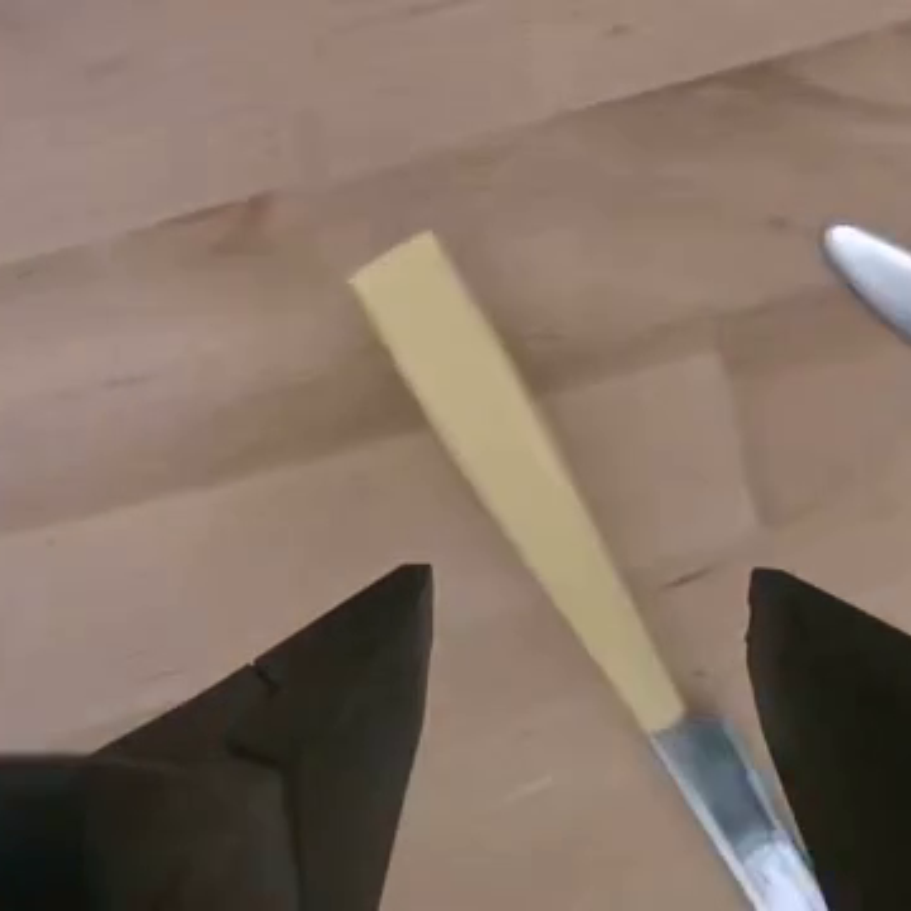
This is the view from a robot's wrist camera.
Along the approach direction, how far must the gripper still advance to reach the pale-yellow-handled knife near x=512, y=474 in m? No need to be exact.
Roughly 0.05 meters.
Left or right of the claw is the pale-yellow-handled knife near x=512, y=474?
Left.
